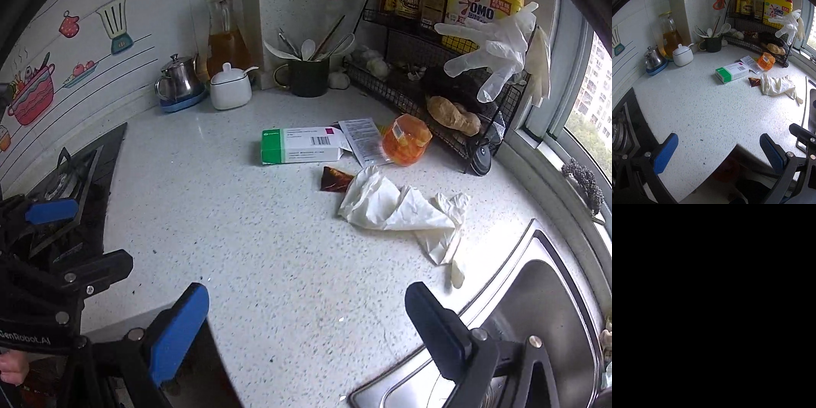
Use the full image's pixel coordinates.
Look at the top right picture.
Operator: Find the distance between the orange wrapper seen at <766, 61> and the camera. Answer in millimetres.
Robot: 305 millimetres
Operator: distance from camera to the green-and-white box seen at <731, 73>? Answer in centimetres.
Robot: 29.9 centimetres
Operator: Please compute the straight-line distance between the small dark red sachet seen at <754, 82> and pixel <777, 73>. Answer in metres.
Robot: 0.149 metres
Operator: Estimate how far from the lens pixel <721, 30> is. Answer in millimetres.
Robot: 397 millimetres
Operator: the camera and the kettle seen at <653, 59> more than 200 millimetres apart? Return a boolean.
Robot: True
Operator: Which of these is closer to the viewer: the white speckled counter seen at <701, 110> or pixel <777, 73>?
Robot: The white speckled counter seen at <701, 110>
